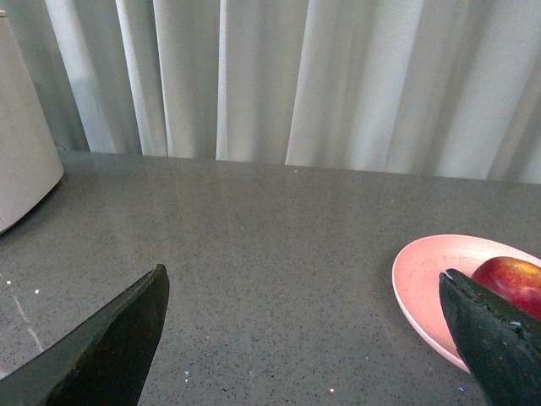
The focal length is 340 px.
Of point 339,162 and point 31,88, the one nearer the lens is point 31,88.
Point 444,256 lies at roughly 46.8cm from the camera.
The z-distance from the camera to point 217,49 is 64.1cm.
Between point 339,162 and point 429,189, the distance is 19.1cm.
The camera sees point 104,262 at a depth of 46.5cm.
